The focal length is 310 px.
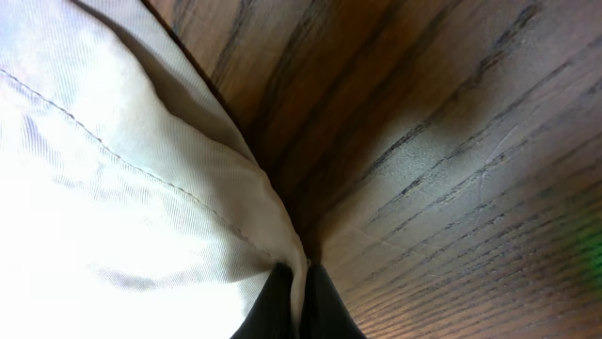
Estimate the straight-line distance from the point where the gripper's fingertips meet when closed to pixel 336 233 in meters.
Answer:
0.02

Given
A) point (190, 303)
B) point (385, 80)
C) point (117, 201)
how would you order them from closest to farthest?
point (385, 80) → point (117, 201) → point (190, 303)

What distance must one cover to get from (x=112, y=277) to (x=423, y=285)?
0.11 m

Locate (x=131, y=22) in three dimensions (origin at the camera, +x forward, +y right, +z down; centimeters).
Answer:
(6.0, -3.3, -2.9)

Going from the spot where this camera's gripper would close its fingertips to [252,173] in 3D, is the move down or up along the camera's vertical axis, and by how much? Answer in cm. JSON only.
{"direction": "up", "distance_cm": 3.4}

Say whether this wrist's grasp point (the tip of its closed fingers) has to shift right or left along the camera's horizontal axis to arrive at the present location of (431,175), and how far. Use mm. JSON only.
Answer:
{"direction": "right", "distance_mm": 31}

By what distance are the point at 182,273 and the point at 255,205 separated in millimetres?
42

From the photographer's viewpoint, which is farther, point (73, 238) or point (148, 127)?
point (73, 238)

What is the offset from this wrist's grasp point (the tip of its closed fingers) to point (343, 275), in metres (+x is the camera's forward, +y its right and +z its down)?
(0.004, 0.015, 0.000)

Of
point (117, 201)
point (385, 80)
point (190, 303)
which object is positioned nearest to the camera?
point (385, 80)

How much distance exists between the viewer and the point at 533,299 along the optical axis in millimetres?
90

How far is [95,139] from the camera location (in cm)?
7.7

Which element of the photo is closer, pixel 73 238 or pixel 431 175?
pixel 431 175

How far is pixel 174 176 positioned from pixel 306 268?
44mm

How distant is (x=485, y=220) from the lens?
0.247ft

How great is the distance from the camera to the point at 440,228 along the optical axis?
0.261 feet

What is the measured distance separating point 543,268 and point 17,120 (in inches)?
5.62

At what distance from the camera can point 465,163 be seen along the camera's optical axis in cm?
6.7

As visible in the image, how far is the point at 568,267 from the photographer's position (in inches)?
3.16

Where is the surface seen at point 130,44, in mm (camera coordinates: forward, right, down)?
(63, -35, -26)

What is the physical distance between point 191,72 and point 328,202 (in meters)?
0.04

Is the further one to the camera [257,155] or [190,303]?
[190,303]

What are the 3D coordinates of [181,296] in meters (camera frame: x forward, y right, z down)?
(0.111, -0.043, 0.047)

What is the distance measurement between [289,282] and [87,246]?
73 millimetres

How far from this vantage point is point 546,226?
0.240ft

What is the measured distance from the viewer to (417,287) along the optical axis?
96 mm

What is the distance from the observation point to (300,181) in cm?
7.8
